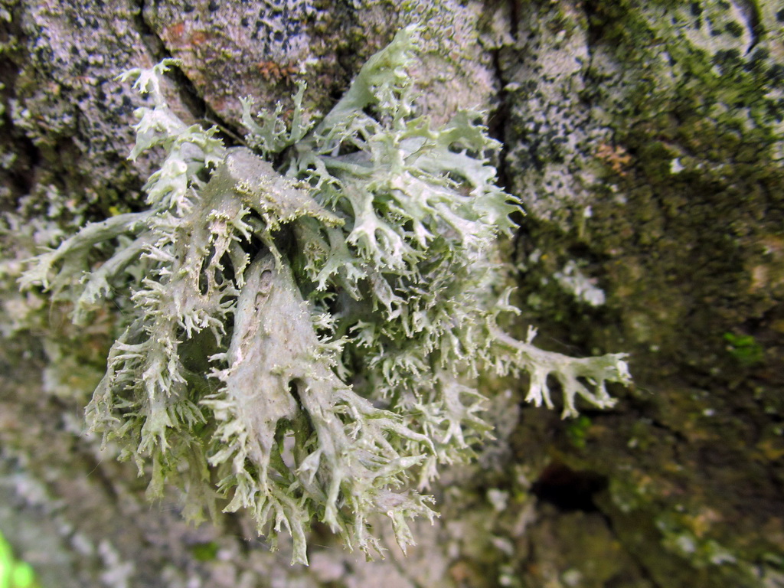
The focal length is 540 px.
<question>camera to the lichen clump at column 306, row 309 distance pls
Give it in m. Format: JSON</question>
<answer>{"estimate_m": 0.058}</answer>
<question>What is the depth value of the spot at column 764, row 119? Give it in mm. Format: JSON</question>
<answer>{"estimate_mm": 59}</answer>
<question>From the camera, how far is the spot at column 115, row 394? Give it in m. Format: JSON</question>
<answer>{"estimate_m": 0.059}</answer>
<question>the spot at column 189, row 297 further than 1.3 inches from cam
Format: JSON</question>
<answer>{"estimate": true}</answer>
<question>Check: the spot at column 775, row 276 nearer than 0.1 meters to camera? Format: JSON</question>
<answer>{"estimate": true}</answer>
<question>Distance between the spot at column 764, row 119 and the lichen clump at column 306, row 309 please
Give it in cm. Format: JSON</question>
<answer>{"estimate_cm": 5.4}</answer>
